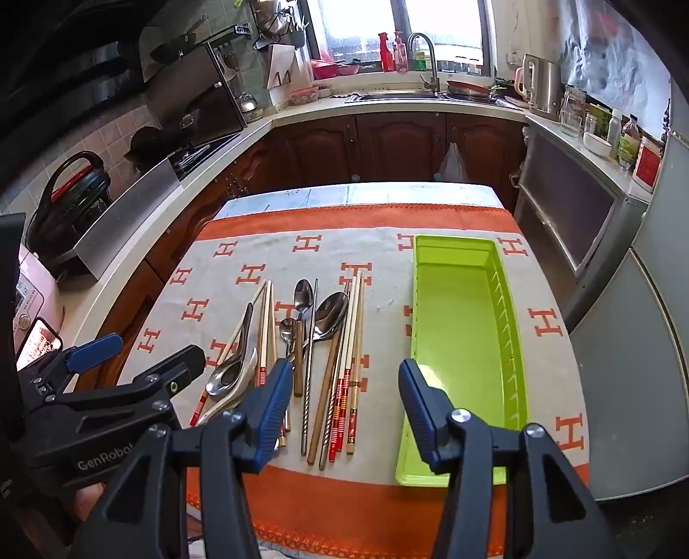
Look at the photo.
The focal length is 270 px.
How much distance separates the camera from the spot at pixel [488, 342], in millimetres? Roughly 276 millimetres from the viewpoint.
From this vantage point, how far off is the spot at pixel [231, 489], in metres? Roughly 0.05 metres.
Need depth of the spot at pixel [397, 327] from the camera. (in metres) Estimated at 0.31 metres.
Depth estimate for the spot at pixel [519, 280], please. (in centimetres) It's 33 centimetres away.
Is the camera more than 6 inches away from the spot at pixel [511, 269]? yes
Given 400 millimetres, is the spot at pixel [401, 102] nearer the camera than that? no
